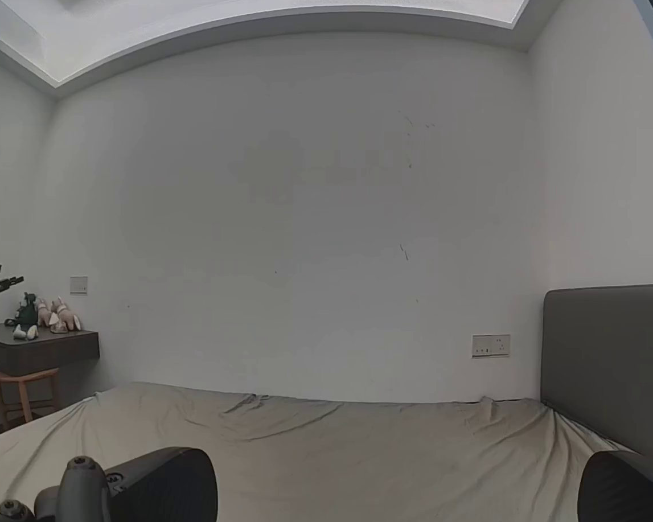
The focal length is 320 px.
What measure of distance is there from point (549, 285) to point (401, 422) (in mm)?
914

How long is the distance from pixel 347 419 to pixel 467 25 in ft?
6.503

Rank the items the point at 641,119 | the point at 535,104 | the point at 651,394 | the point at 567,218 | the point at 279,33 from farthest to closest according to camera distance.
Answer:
the point at 279,33
the point at 535,104
the point at 567,218
the point at 641,119
the point at 651,394

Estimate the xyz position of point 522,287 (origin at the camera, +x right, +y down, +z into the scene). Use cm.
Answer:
(86.6, 10.6, 124.9)

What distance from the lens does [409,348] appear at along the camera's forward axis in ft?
4.260

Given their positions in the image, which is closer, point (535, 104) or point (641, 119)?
point (641, 119)

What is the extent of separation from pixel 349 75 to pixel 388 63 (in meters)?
0.212

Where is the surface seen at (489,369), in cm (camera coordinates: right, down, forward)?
(70.6, 47.7, 123.4)

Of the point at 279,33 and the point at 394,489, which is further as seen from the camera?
the point at 279,33

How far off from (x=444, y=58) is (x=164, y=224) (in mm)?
1650

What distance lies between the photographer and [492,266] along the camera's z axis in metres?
1.282

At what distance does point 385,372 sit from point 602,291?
918mm

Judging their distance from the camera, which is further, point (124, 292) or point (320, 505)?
point (124, 292)

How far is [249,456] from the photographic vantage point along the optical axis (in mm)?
807

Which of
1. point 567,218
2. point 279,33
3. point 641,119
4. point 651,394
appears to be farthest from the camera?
point 279,33

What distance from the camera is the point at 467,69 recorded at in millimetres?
1414

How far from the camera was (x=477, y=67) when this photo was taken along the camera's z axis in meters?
1.408

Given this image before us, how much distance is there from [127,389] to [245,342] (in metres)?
0.663

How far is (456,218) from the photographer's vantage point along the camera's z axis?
132.9 cm

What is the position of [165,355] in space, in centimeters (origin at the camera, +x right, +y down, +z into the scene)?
(-81.7, 43.4, 146.0)

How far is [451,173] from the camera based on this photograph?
4.449ft

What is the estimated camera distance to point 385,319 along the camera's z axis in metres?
1.327

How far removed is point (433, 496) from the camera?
22.55 inches
